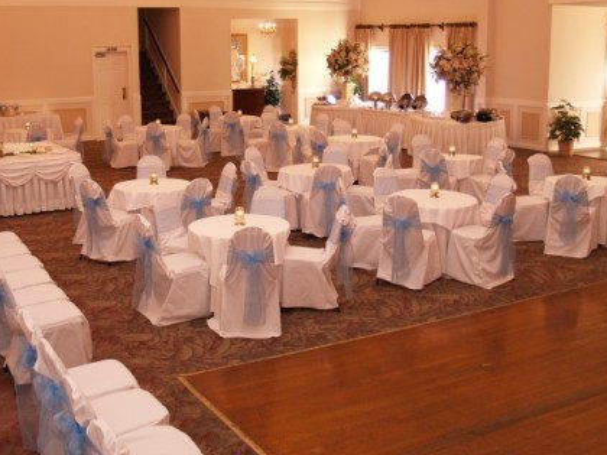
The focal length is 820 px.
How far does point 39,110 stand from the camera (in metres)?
17.5

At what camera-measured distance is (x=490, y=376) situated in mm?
5895

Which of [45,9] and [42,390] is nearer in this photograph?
[42,390]

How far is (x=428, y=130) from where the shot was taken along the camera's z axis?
50.7 feet

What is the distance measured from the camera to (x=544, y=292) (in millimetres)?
7861

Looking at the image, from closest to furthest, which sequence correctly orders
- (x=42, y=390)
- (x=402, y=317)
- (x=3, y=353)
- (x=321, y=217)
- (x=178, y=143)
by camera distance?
1. (x=42, y=390)
2. (x=3, y=353)
3. (x=402, y=317)
4. (x=321, y=217)
5. (x=178, y=143)

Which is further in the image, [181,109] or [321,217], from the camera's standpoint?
[181,109]

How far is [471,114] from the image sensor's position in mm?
15129

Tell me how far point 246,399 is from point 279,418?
35 cm

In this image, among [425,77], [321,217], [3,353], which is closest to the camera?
[3,353]

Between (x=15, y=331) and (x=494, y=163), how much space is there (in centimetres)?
747

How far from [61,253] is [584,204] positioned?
18.9ft

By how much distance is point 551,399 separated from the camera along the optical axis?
5536 mm

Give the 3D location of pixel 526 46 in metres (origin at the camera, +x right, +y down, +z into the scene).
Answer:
(4.51, -3.66, 16.61)

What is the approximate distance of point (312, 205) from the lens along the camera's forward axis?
955cm

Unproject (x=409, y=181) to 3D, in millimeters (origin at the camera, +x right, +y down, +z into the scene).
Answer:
(1325, -579, 10253)

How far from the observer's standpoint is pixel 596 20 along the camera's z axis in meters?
16.6

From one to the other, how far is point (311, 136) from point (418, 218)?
4.69 meters

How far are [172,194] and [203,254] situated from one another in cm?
210

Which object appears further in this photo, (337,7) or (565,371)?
(337,7)

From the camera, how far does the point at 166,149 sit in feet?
47.8

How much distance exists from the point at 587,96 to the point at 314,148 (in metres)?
7.67

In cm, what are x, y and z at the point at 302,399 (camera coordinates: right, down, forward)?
(-1, 115, 551)
